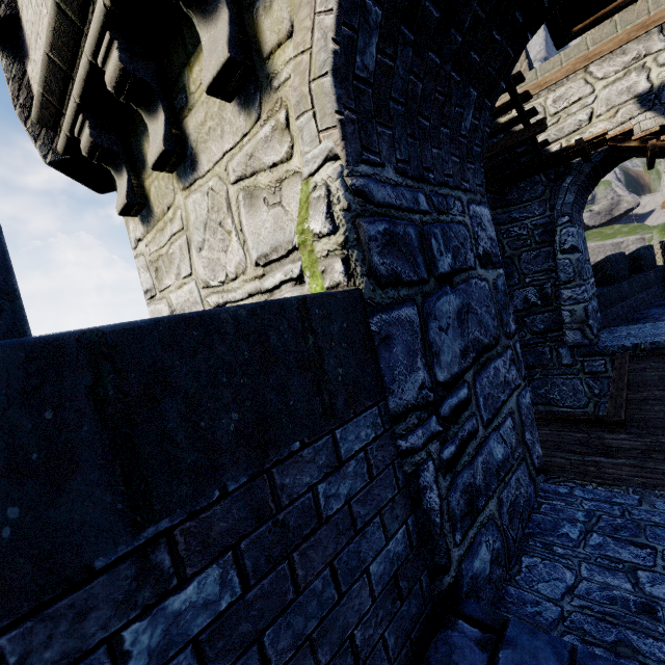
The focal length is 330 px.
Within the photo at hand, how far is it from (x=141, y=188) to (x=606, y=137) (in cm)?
800

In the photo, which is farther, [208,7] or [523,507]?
[523,507]

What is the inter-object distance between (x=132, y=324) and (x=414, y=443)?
4.58 ft

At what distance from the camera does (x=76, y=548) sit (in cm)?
74

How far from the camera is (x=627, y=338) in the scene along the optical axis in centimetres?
763

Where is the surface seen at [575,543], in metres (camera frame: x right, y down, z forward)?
(1.79, 1.56, 2.45)

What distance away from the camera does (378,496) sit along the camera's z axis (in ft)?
4.94

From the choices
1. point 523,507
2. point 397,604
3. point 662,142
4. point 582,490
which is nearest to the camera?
point 397,604

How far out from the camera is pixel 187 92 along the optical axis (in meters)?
2.50

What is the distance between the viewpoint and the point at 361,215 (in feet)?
5.44

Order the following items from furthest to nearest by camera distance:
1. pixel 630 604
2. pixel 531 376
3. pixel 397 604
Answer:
pixel 531 376 → pixel 630 604 → pixel 397 604

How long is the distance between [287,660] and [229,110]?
284 centimetres

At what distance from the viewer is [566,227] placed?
24.3 ft

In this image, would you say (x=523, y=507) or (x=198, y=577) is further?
(x=523, y=507)

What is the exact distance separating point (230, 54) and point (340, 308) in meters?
1.61

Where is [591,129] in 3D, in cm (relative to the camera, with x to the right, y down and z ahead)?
(542, -425, 695)

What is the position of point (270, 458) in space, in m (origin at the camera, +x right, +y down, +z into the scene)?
(-0.21, 0.43, 1.13)

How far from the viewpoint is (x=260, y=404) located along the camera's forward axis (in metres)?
1.13

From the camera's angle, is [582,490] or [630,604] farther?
[582,490]

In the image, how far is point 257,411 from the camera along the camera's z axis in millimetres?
1118

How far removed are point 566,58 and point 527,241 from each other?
4.55 meters

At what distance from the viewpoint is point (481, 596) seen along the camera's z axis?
199 cm

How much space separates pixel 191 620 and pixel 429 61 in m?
2.91
